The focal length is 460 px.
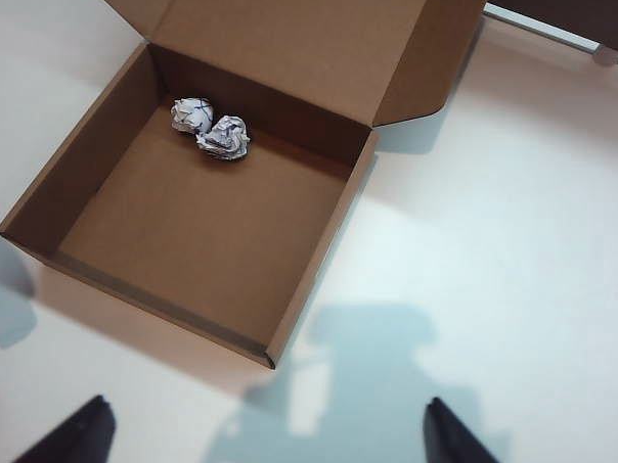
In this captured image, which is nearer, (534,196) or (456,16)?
(456,16)

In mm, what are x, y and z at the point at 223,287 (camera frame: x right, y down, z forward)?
(-67, 44, 363)

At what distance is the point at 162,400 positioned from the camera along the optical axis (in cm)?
33.3

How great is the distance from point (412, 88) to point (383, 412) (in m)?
0.238

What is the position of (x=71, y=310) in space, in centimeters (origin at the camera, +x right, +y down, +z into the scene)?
(-18.0, 6.0, 35.6)

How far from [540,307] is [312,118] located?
23.3 centimetres

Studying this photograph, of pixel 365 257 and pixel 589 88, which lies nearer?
pixel 365 257

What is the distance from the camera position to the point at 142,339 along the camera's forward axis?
0.349 meters

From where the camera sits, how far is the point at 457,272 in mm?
373

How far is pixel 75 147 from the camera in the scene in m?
0.352

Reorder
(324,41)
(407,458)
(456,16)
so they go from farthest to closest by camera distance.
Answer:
(324,41), (456,16), (407,458)

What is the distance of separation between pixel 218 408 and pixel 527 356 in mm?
231

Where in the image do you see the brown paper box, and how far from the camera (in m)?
[105, 164], 0.391 m

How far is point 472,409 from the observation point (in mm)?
334

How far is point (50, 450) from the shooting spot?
7.9cm

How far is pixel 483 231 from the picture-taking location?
15.23 inches

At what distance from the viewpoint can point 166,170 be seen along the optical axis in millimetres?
402

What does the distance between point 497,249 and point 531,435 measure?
0.459ft
